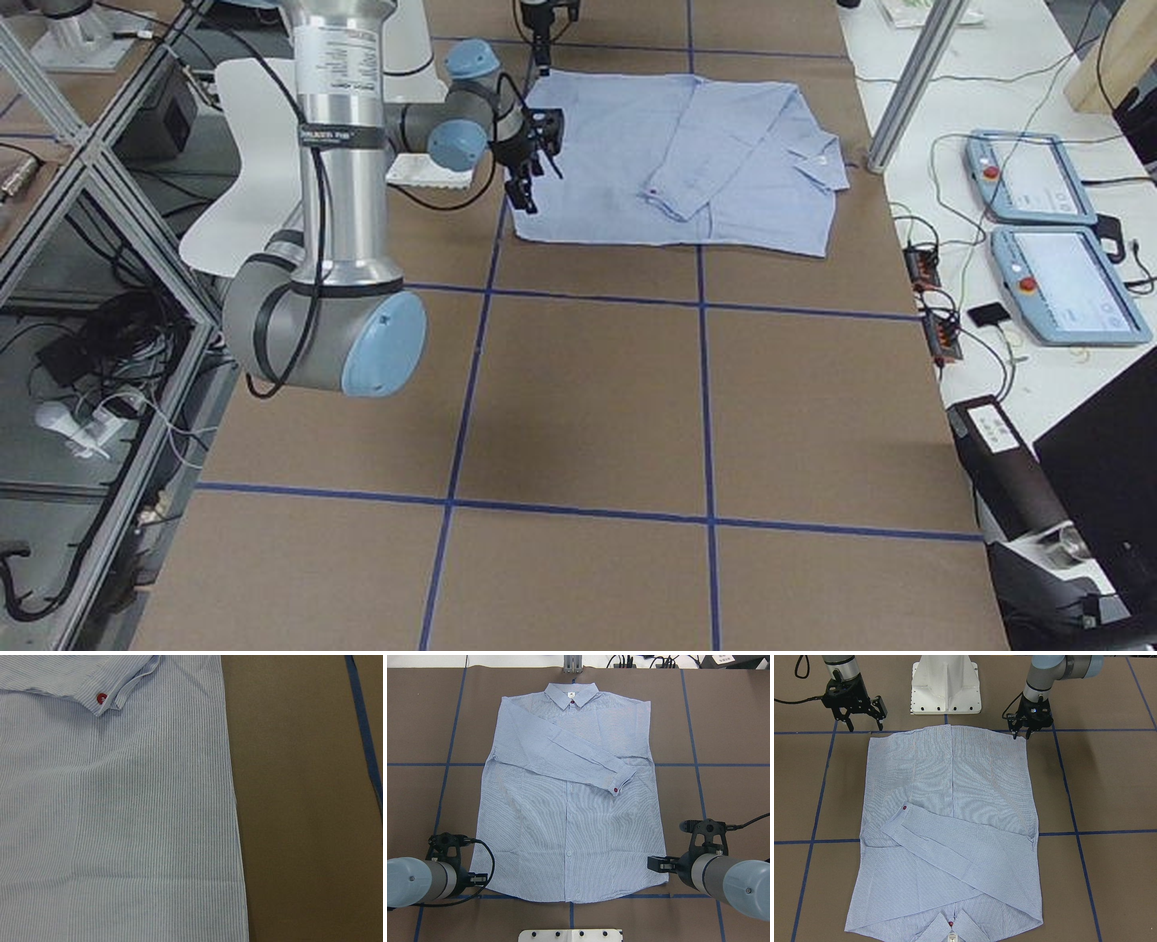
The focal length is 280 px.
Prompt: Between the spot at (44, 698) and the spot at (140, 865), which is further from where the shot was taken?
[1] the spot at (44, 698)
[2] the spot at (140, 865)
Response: [1]

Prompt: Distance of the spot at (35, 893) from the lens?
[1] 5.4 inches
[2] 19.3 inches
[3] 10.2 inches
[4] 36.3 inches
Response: [3]

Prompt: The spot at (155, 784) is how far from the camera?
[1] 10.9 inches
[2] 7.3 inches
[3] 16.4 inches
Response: [1]

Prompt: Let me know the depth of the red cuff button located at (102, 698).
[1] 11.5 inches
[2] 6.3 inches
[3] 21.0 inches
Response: [1]

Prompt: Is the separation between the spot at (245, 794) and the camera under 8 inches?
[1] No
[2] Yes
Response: [1]

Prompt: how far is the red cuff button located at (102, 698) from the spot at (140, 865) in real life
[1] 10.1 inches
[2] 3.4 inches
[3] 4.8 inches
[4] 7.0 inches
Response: [4]

